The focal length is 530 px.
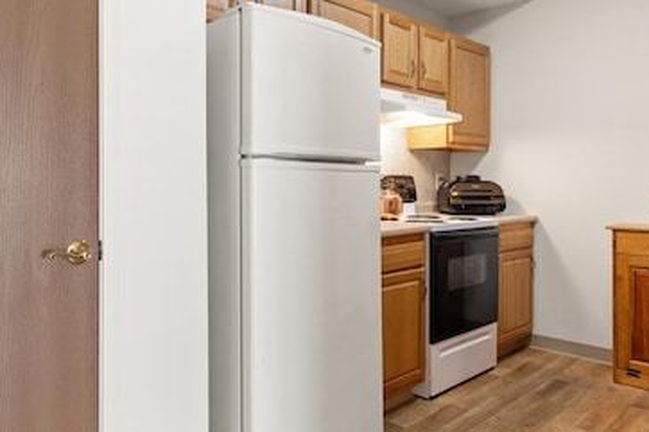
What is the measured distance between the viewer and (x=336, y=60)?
6.58 ft

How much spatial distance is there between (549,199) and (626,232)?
68 cm

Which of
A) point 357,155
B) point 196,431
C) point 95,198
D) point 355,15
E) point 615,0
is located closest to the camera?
point 95,198

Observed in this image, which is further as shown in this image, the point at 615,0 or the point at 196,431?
the point at 615,0

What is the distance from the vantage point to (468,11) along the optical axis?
423 cm

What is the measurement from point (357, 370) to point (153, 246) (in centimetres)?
102

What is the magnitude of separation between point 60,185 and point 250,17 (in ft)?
2.76

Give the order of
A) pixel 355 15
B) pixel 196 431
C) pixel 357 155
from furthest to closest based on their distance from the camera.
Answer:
1. pixel 355 15
2. pixel 357 155
3. pixel 196 431

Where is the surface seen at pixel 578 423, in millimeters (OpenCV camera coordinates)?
(1173, 984, 2783)

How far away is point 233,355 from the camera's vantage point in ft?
5.93

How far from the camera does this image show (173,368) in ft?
5.40

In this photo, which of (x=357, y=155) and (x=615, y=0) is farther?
(x=615, y=0)

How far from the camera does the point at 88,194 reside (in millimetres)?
1399

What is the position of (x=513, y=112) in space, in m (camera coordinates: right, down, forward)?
(1.33, -0.76, 4.06)

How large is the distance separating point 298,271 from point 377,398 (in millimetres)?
751

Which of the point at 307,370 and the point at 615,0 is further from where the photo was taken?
the point at 615,0

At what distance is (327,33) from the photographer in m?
1.97

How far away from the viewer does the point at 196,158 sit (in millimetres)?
1686

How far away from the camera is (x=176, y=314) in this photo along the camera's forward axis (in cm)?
165

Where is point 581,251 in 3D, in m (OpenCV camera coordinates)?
(1.66, 0.23, 3.82)

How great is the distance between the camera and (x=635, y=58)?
140 inches

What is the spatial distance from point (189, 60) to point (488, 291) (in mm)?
2446

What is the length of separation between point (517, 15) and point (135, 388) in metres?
3.71
